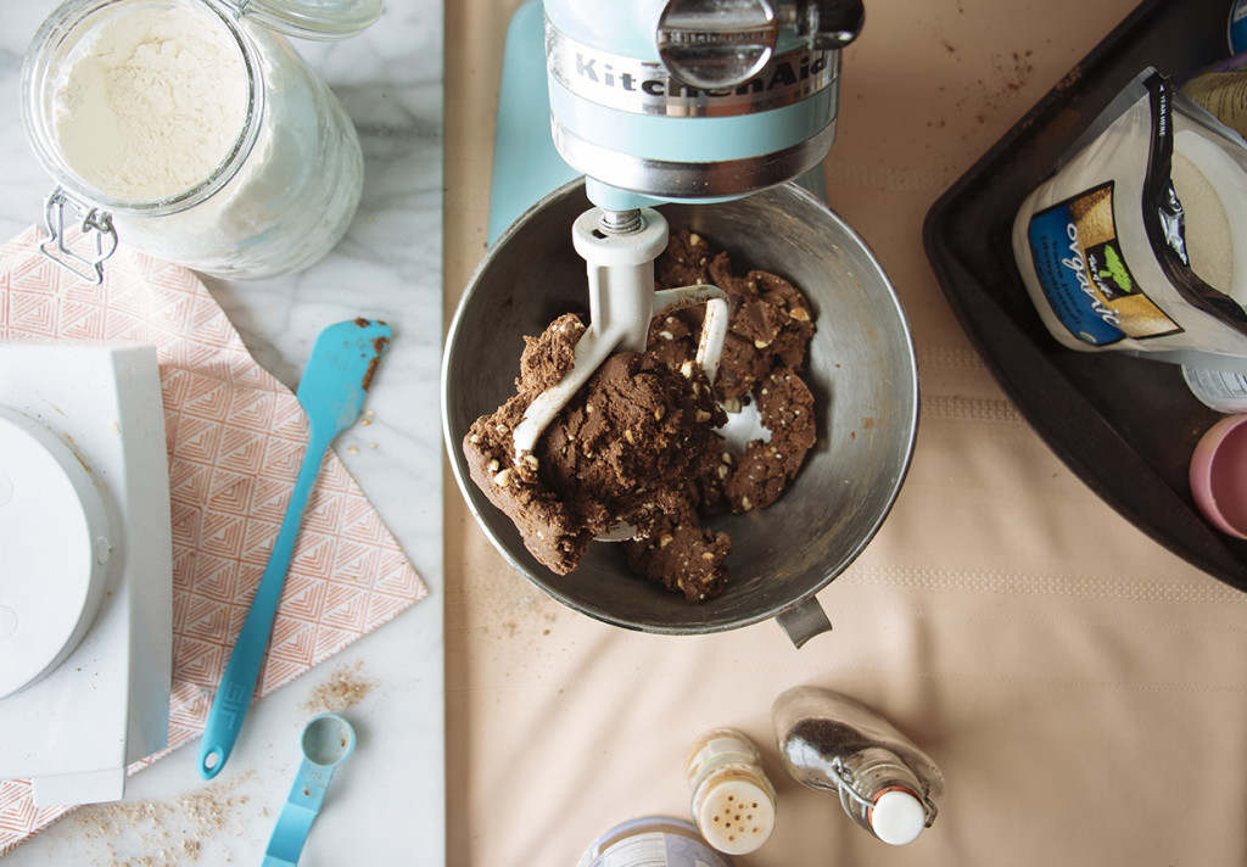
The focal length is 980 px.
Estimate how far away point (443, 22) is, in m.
0.553
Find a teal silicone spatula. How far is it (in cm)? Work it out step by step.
Position in the image: (325, 420)
Endpoints: (206, 776), (359, 319)
Span in the image = √((359 − 206)² + (776 − 319)²) = 482 px
Real span ≈ 26.9 cm
Distance = focal length × real span / span in the image = 980 × 26.9 / 482 = 54.7 cm
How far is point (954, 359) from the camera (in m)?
0.569
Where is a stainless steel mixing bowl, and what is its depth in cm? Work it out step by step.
Position in the image: (834, 375)
Endpoints: (460, 305), (901, 480)
Span in the image = √((901 − 460)² + (480 − 305)²) = 474 px
Real span ≈ 23.6 cm
Distance = focal length × real span / span in the image = 980 × 23.6 / 474 = 48.8 cm
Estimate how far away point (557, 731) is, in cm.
56.9
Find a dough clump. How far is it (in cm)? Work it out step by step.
Position in the image: (658, 429)
Endpoints: (523, 537), (810, 309)
Span in the image = √((810 − 523)² + (537 − 309)²) = 367 px
Real span ≈ 15.7 cm
Distance = focal length × real span / span in the image = 980 × 15.7 / 367 = 41.9 cm
